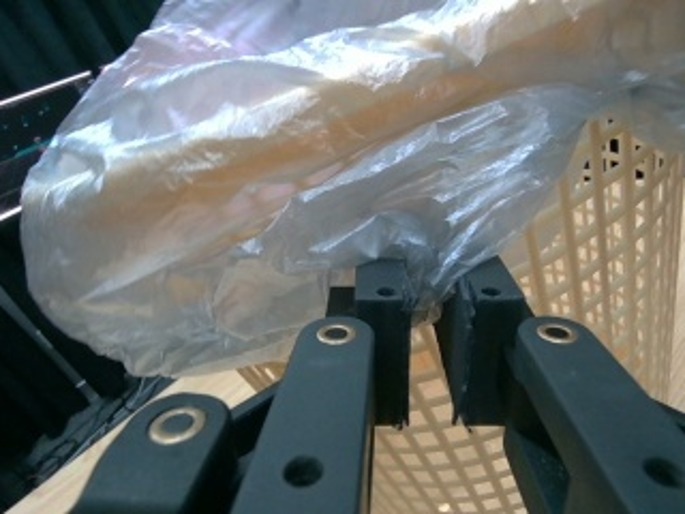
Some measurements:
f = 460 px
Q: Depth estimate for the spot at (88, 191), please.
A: Around 0.108 metres.
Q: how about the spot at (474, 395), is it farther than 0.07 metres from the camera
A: Yep.
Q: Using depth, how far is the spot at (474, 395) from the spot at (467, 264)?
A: Around 0.025 metres.
